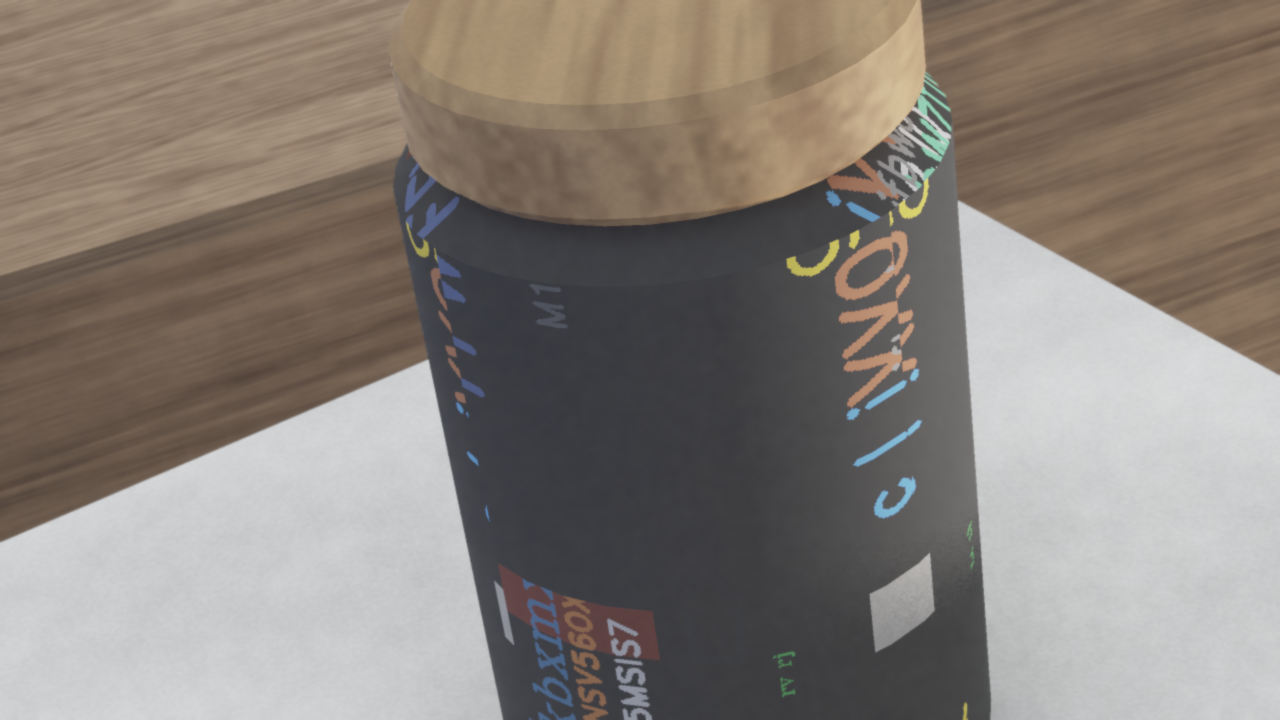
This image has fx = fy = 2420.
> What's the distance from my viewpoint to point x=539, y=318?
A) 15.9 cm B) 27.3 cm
B
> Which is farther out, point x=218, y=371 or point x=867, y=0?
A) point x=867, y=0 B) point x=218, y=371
B
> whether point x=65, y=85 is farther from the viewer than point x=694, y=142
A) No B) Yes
B
